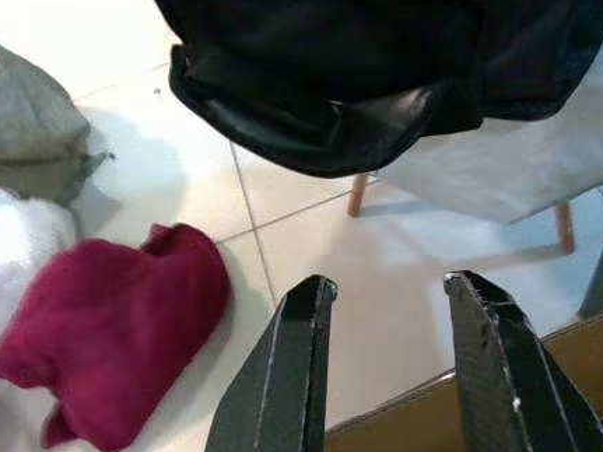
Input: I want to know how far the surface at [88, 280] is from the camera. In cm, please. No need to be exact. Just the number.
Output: 83
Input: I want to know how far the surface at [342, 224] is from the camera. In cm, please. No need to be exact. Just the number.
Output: 99
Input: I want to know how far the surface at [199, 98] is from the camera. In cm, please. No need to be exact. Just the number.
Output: 57
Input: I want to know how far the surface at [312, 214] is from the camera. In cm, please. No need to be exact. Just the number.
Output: 102
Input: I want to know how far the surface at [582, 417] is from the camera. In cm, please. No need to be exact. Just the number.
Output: 7
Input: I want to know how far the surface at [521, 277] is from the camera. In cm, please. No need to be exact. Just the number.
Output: 85
